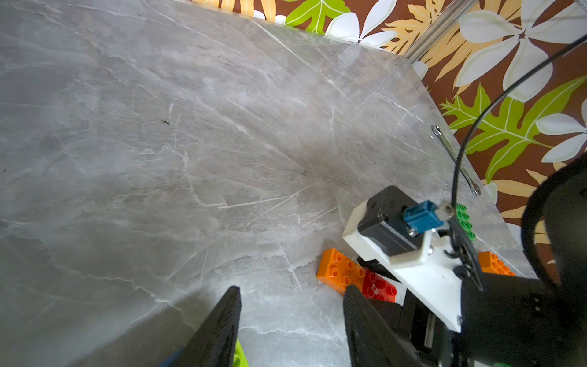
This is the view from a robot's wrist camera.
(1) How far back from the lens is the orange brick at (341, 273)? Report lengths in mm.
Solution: 224 millimetres
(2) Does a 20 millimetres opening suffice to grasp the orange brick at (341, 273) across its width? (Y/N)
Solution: N
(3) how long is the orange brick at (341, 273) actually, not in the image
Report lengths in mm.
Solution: 51 millimetres
